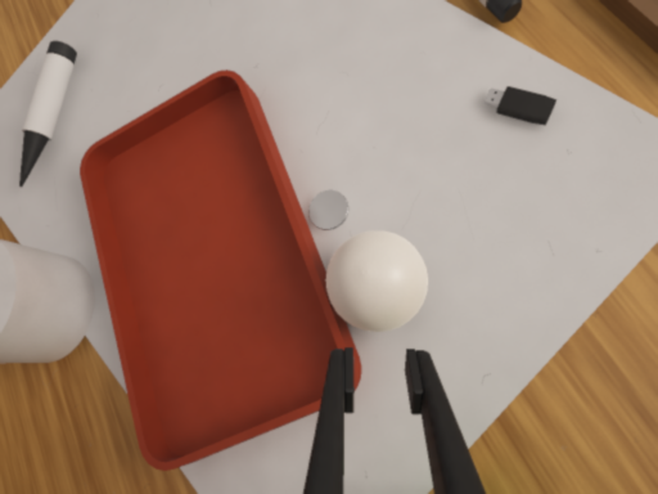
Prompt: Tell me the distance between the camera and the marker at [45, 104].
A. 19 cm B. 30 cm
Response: B

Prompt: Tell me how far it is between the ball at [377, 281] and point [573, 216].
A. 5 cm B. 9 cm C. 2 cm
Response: B

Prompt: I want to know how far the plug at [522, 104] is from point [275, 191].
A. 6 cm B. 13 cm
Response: B

